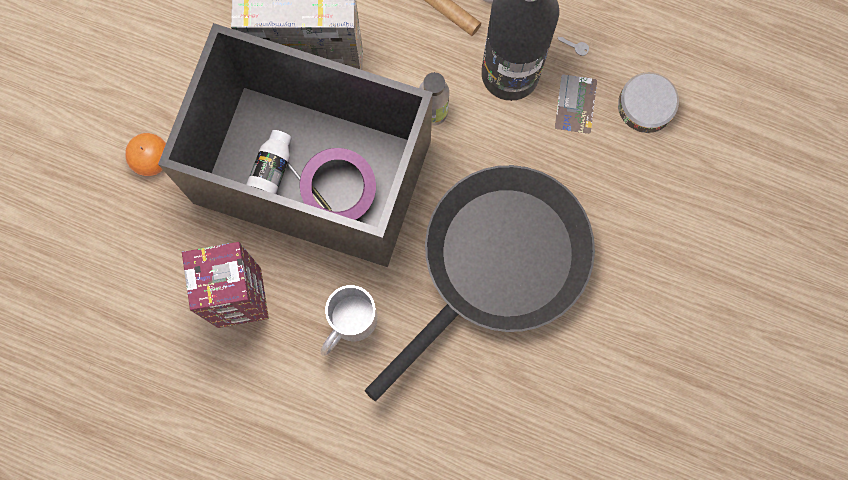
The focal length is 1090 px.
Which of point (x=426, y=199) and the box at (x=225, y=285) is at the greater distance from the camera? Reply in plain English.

Seen from the camera, of point (x=426, y=199) and the box at (x=225, y=285) the further one is point (x=426, y=199).

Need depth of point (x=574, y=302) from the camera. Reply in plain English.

From the look of it, point (x=574, y=302) is 1.52 metres from the camera.

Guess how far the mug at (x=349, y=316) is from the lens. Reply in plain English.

The distance between the camera and the mug at (x=349, y=316) comes out to 1.56 metres.

